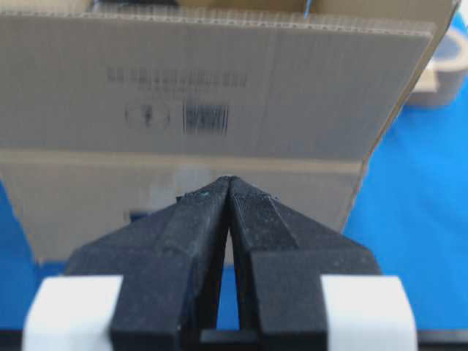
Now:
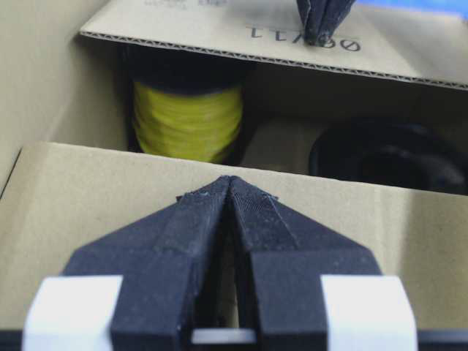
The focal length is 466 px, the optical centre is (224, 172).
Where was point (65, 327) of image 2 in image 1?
on the gripper
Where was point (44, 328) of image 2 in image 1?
on the gripper
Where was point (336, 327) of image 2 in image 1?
on the gripper
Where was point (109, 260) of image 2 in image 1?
on the gripper
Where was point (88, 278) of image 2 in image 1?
on the gripper
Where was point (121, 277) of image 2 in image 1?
on the gripper
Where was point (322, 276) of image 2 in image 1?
on the gripper
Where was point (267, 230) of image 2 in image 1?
on the gripper
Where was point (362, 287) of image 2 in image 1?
on the gripper
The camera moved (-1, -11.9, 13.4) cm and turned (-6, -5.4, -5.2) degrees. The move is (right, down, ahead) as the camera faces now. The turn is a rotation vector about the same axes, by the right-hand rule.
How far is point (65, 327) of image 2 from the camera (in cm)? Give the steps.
Same point in image 1: it moves with the camera, so can't triangulate
Estimated depth ≈ 6.3 cm
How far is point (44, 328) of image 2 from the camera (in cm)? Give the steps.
Same point in image 1: it moves with the camera, so can't triangulate
Estimated depth ≈ 6.3 cm
